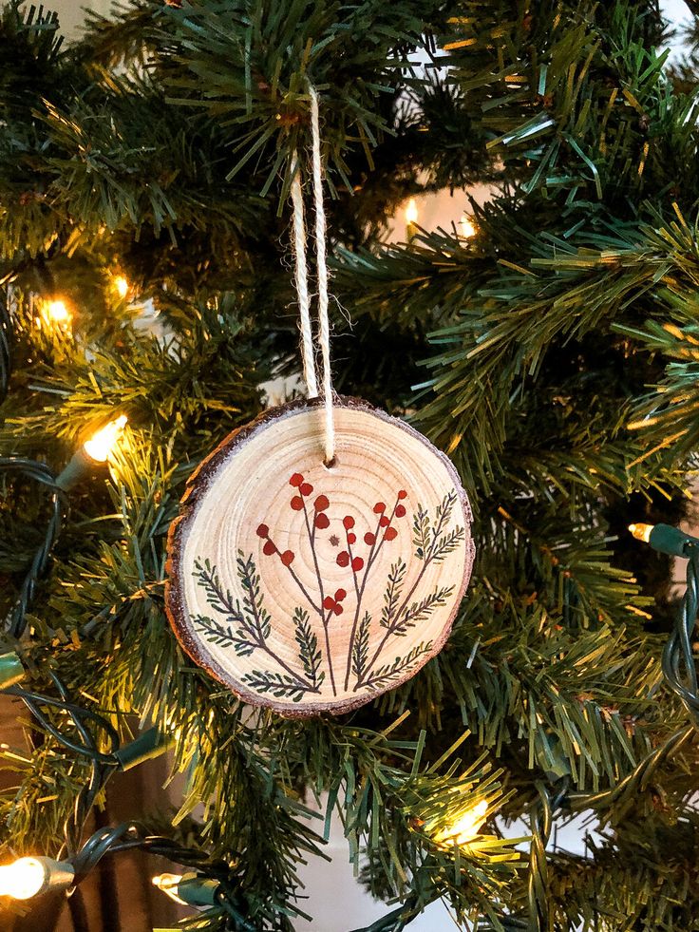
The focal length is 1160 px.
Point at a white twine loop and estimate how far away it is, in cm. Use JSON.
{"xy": [323, 284], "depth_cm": 28.3}
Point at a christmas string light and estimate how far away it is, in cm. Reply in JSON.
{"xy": [92, 453], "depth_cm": 35.3}
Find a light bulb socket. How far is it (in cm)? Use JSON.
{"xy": [143, 749], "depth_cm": 32.0}
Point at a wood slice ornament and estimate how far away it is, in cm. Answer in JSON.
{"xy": [317, 558], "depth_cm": 29.4}
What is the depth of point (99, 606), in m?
0.316
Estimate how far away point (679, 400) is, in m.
0.265
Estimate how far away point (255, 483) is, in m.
0.286
